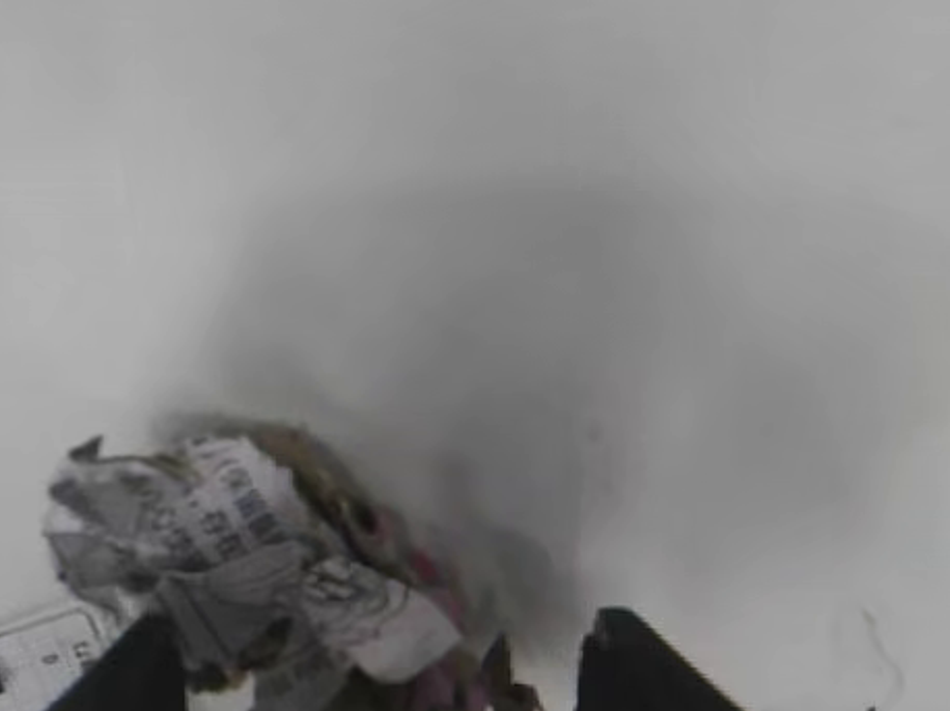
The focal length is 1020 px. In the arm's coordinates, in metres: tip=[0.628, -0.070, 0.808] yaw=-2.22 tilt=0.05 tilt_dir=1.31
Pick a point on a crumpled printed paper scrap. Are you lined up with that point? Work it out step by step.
Crumpled printed paper scrap: pixel (289, 616)
Going straight down, the gripper lands at: (375, 641)
Offset right in the picture ≈ -0.010 m
Offset up in the picture ≈ 0.002 m
Picture right, in the arm's axes = (cos(yaw), sin(yaw)) = (cos(-2.22), sin(-2.22)) = (-0.605, -0.797)
Picture up, in the arm's axes = (-sin(yaw), cos(yaw)) = (0.797, -0.605)
Move = offset right · picture right + offset up · picture up = -0.010 · (-0.605, -0.797) + 0.002 · (0.797, -0.605) = (0.008, 0.007) m
New position = tip + move = (0.628, -0.070) + (0.008, 0.007) = (0.636, -0.063) m
Distance to move = √(0.008² + 0.007²) = 0.011 m
Lined up (within 0.02 m)? 0.011 < 0.02, so yes
